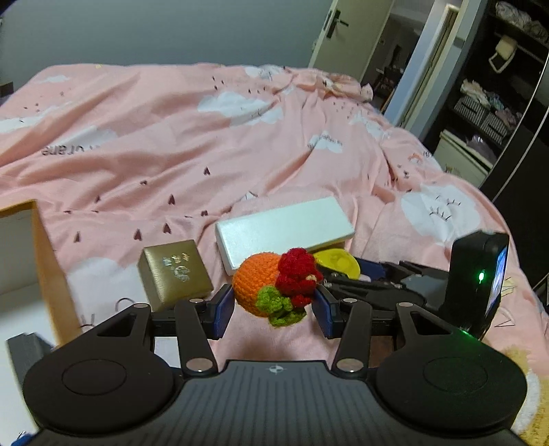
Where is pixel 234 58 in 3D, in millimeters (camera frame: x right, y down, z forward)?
(-300, -1261, 1566)

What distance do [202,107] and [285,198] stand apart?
1.050ft

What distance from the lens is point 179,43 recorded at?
1.315 meters

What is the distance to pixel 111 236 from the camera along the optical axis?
24.9cm

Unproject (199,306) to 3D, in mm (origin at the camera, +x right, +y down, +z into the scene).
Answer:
(-33, 33, 104)

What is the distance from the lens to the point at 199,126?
443mm

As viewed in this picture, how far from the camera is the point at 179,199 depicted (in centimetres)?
34.4

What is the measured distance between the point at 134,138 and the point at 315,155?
1.155ft

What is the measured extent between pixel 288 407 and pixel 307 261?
9.2cm

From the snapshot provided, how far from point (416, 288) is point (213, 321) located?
17.6 cm

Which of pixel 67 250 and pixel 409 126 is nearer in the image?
pixel 67 250

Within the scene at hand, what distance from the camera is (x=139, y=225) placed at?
0.897ft

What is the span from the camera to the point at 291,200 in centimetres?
33.6

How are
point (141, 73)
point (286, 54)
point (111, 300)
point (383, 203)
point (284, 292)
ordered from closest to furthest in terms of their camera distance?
point (284, 292), point (111, 300), point (383, 203), point (141, 73), point (286, 54)

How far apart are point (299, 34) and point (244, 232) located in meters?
1.983

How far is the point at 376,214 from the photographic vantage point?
0.334 m

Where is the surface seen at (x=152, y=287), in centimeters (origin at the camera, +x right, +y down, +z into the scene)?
(-11.8, 5.5, 22.1)

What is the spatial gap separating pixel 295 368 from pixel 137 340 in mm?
48

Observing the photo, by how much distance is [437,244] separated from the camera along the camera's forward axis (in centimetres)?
30.8

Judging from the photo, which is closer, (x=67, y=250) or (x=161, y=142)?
(x=67, y=250)

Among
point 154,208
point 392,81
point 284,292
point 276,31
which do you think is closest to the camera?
point 284,292

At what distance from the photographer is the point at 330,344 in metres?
0.232
